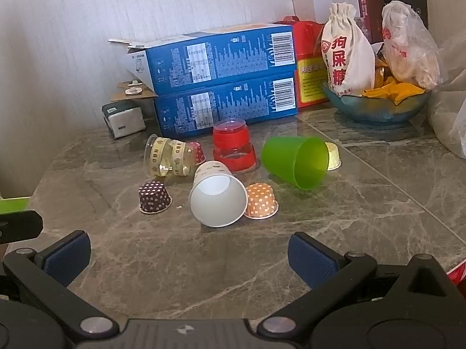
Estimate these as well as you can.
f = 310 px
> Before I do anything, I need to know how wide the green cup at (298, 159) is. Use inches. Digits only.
2.6
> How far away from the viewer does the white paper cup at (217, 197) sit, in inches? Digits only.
14.6
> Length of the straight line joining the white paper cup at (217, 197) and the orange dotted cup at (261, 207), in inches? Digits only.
2.3
